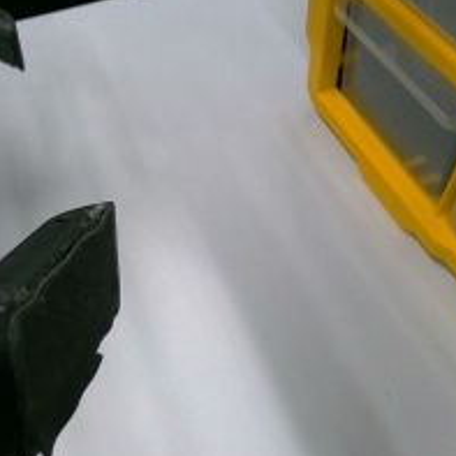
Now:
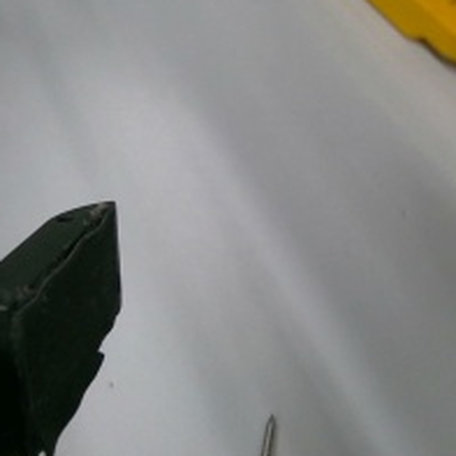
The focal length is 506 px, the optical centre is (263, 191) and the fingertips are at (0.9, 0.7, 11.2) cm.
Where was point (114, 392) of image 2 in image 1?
out of view
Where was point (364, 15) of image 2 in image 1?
[368, 202]
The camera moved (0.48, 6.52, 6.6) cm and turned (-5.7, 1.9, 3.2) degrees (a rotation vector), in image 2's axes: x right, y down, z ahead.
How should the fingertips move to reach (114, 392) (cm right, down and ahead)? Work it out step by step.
Match in image 1: out of view, so can't triangulate
Depth ~ 17.2 cm
Right of the camera = (x - centre x) * depth / focal length = (114 - 263) * 17.2 / 506 = -5.1 cm
Down from the camera = (y - centre y) * depth / focal length = (392 - 191) * 17.2 / 506 = 6.8 cm
Offset = (right, down, depth) - fingertips = (-5.1, 6.8, 17.2) - (0.9, 0.7, 11.2) = (-6.0, 6.1, 6.0) cm
Between the fingers? no
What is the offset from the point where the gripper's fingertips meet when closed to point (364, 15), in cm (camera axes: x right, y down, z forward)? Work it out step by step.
Match in image 1: (368, 202)
Lens distortion: small
Without the rotation = (368, 202) rotated by (5.7, -1.9, -3.2) degrees = (350, 146)
Parallax in y = 146 - 15 = 131 px
Pixels from centre = 146 - 191 = -45 px
Depth = (focal length * move down - pixels from centre * move ahead) / parallax = (506 * 6.52 - (-45) * 6.6) / 131 = (3299.12 - (-297)) / 131 = 3596.12 / 131 = 27.5 cm
Right of the camera = (x - centre x) * depth / focal length = (364 - 263) * 27.5 / 506 = 5.5 cm
Down from the camera = (y - centre y) * depth / focal length = (15 - 191) * 27.5 / 506 = -9.6 cm
Offset = (right, down, depth) - fingertips = (5.5, -9.6, 27.5) - (0.9, 0.7, 11.2) = (4.6, -10.3, 16.3) cm
Between the fingers? no
